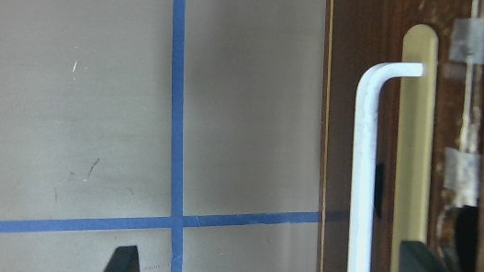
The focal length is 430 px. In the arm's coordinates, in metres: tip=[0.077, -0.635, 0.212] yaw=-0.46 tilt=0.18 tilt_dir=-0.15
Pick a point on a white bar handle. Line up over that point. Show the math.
White bar handle: pixel (376, 75)
Where the gripper would land: (207, 152)
Error right in the image ≈ 0.075 m
Error up in the image ≈ 0.064 m
Image right, in the arm's axes = (cos(yaw), sin(yaw)) = (cos(-0.46), sin(-0.46)) = (0.896, -0.444)
Image up, in the arm's axes = (-sin(yaw), cos(yaw)) = (0.444, 0.896)
Move = error right × image right + error up × image up = 0.075 × (0.896, -0.444) + 0.064 × (0.444, 0.896) = (0.096, 0.024) m
Target = tip + move = (0.077, -0.635) + (0.096, 0.024) = (0.173, -0.611) m
Distance to move = √(0.096² + 0.024²) = 0.099 m
Already lined up (within 0.02 m)? 0.099 ≥ 0.02, so no
